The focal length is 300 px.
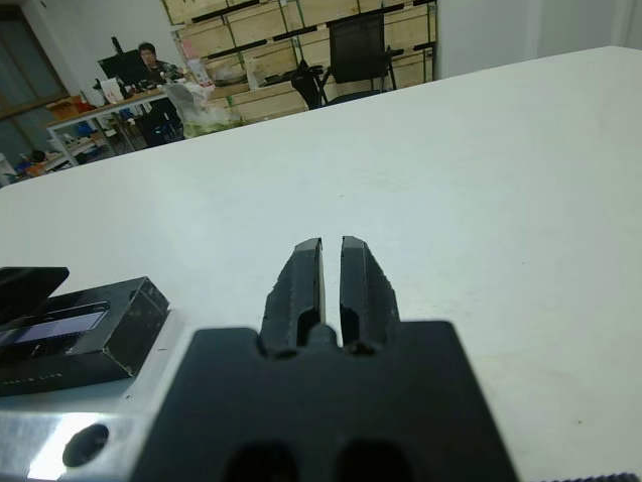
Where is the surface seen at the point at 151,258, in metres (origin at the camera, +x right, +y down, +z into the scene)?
(-0.150, 0.016, 0.270)

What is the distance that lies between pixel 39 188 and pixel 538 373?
848mm

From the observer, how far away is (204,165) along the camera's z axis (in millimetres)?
473

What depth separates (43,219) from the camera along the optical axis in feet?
1.47

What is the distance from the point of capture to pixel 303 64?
91.24 inches

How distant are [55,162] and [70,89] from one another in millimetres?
1085

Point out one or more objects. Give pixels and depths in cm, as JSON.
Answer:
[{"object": "black chair", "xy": [359, 50], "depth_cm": 217.0}, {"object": "lid", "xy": [68, 331], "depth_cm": 16.6}, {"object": "person", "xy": [151, 58], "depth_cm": 325.8}]

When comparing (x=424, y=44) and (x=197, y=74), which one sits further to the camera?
(x=197, y=74)

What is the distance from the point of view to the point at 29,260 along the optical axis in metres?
0.33

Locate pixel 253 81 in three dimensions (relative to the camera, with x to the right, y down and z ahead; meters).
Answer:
(-0.572, -1.355, 2.641)

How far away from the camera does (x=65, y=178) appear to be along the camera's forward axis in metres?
0.63

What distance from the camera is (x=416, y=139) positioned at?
14.05 inches

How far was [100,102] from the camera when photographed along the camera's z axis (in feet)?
10.77

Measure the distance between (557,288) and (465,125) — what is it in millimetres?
274

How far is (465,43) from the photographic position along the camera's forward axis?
7.256 ft

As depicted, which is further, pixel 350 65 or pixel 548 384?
pixel 350 65

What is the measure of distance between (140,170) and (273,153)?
26.3 cm

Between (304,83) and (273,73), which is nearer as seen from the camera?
(304,83)
